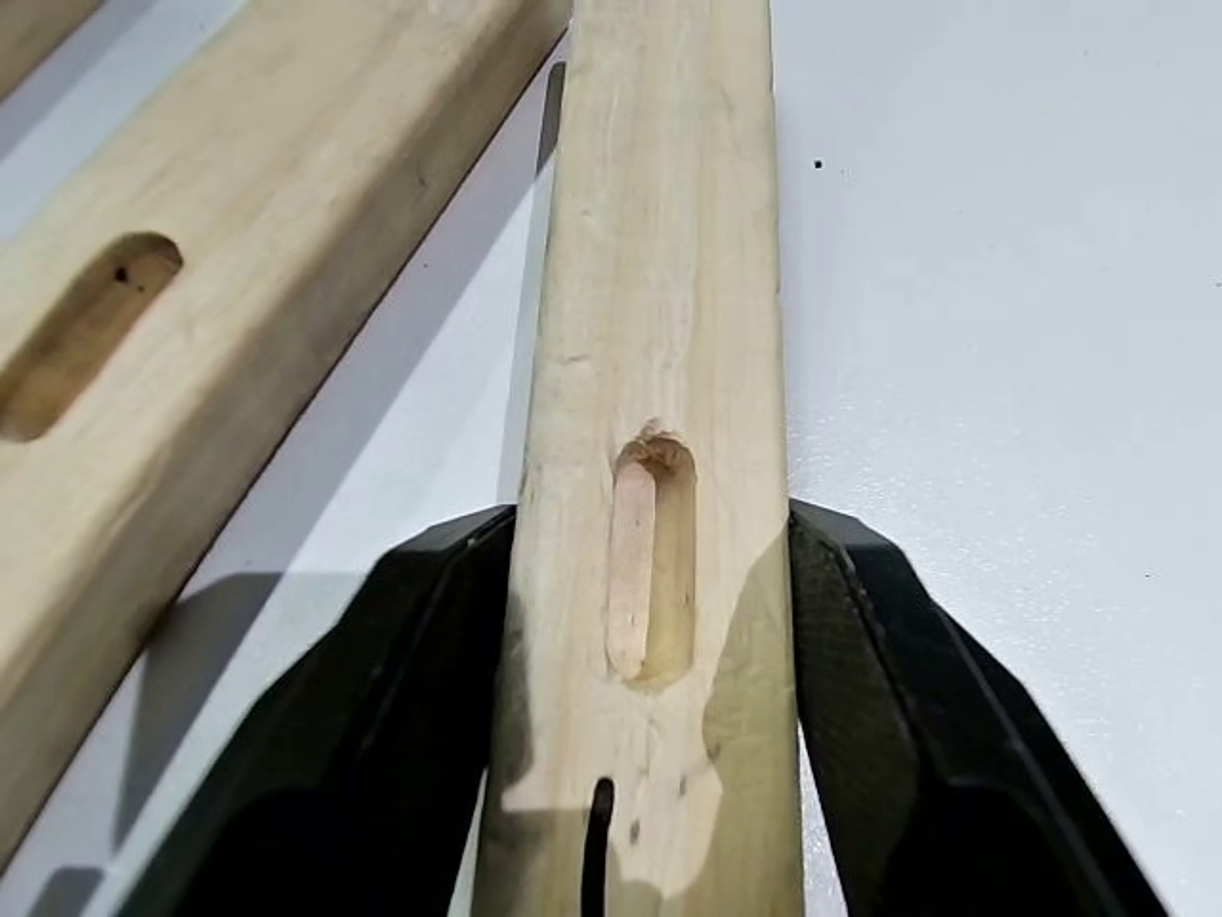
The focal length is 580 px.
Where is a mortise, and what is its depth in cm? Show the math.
Pixel: (652, 581)
Edges: (650, 438), (650, 686)
Size in the image = 686 - 438 = 248 px
Real size ≈ 3.7 cm
Distance = focal length · real size / size in the image = 580 · 3.7 / 248 = 8.7 cm
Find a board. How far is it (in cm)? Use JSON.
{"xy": [646, 730], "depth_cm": 7.3}
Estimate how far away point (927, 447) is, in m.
0.118
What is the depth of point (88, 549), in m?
0.082
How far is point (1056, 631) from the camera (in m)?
0.107
